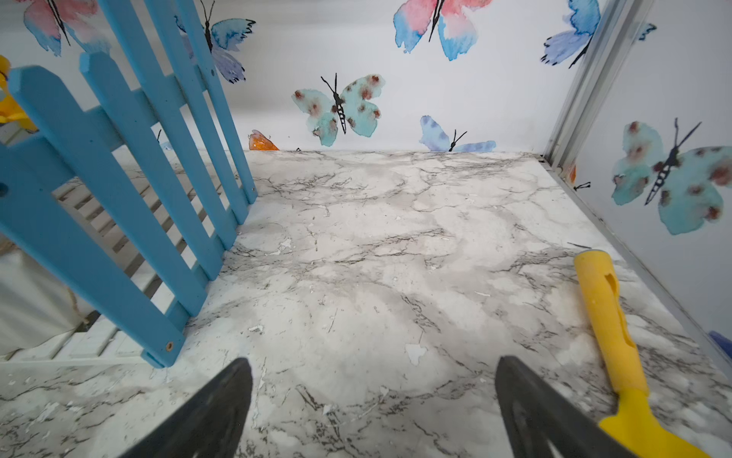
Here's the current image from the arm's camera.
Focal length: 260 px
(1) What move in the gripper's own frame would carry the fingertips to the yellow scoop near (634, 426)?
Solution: right: 15.5cm / down: 7.7cm / forward: 2.4cm
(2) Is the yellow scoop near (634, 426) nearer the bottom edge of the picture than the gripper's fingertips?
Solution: yes
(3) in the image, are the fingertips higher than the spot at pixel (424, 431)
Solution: yes
